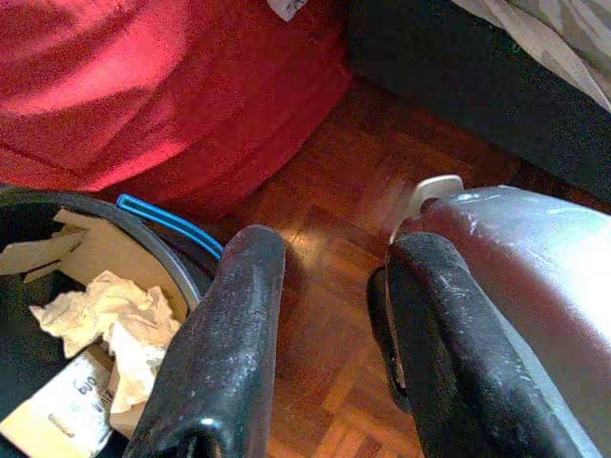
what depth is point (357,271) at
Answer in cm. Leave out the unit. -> 54.1
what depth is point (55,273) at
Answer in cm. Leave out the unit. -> 42.4
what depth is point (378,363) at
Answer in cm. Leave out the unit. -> 53.0
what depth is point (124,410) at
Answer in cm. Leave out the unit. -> 36.7
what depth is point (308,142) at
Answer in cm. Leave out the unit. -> 55.5
